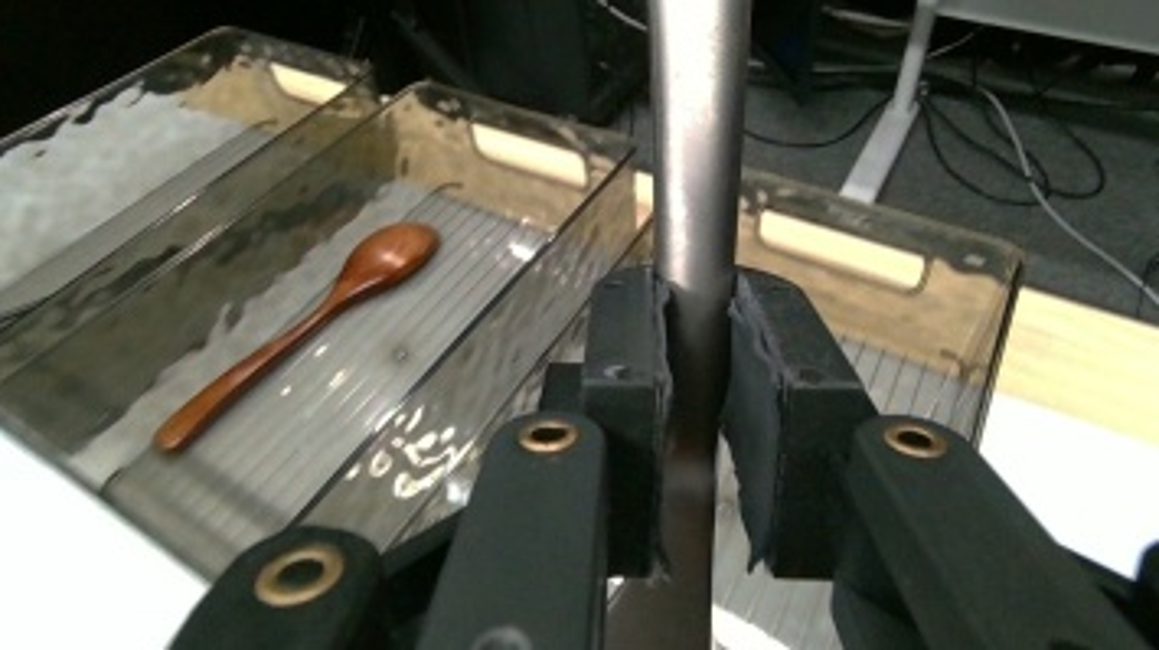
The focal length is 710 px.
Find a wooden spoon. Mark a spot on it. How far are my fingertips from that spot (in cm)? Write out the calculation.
Where the fingertips would meet: pixel (675, 325), depth ~ 11.2 cm
Wooden spoon: pixel (396, 246), depth ~ 41.3 cm
Forward = object depth - fingertip depth = 41.3 - 11.2 = 30.1 cm
Right of the fingertips ~ -13.8 cm
Down from the fingertips ~ -2.4 cm
Distance = sqrt(forward**2 + right**2 + down**2) = sqrt(30.1**2 + (-13.8)**2 + (-2.4)**2) = 33.2 cm
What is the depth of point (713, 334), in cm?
9.1
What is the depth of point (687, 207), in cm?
8.7
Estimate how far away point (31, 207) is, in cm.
43.4
